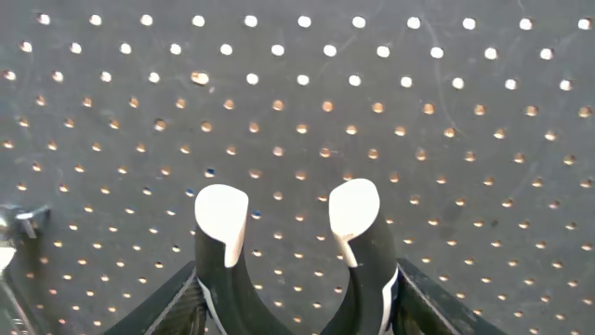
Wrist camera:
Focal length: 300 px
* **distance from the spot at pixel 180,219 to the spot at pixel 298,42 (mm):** 120
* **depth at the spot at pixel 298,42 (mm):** 146
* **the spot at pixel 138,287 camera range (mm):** 199
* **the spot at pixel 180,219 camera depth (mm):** 181
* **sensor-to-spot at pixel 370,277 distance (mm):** 77
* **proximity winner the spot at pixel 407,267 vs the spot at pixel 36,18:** spot at pixel 407,267
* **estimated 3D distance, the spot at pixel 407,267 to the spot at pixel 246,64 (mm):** 117
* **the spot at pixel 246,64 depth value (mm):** 150
